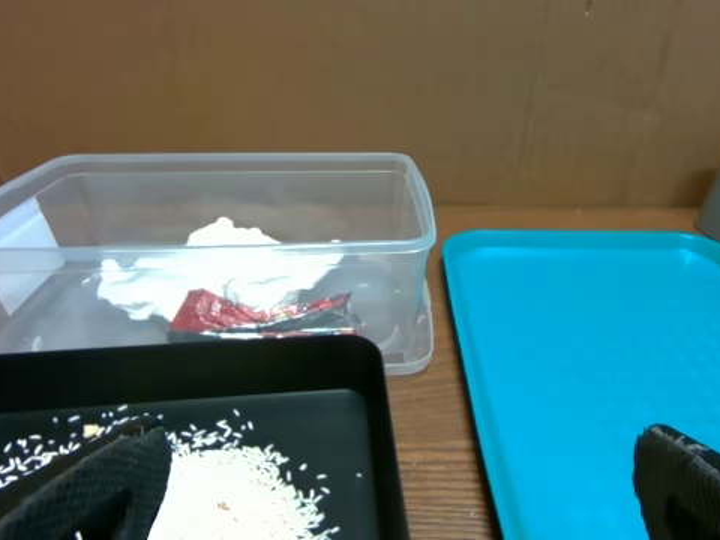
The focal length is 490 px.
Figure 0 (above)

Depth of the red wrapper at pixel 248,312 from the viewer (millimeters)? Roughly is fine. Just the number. 334
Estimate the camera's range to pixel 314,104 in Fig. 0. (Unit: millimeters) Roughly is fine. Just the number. 564
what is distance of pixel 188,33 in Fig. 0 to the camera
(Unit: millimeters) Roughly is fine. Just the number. 536
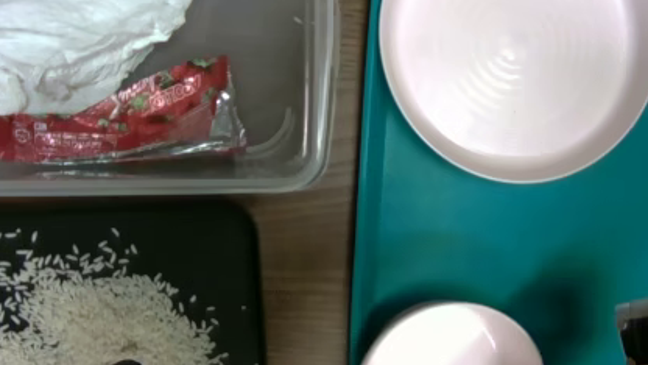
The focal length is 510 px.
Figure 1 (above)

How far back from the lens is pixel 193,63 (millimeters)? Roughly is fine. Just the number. 318
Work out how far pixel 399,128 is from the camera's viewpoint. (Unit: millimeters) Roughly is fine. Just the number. 335
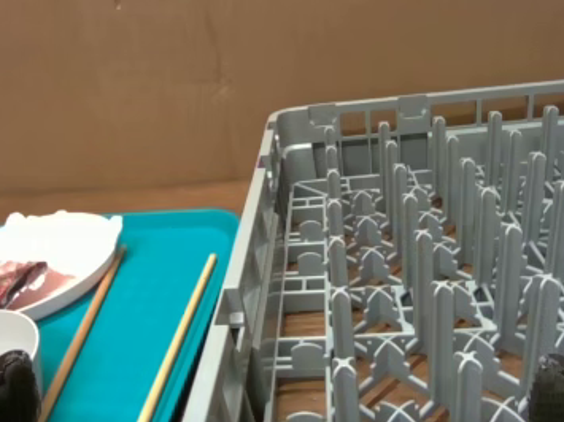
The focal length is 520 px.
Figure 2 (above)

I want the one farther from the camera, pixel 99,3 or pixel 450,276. pixel 99,3
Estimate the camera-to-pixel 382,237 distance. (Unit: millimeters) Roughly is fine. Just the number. 483
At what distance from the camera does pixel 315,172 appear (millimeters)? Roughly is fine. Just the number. 577
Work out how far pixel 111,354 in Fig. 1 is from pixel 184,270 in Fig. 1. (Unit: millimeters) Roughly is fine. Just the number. 72
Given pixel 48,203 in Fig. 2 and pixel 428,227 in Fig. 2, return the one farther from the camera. pixel 48,203 in Fig. 2
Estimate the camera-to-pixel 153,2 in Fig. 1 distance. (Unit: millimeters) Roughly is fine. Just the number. 312
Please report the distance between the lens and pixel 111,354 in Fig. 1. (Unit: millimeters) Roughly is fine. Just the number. 342
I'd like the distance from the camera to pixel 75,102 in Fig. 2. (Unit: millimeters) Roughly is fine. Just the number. 636
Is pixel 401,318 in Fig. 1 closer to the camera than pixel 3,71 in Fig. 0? Yep.
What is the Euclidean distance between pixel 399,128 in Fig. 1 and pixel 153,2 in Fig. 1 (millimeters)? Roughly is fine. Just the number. 163
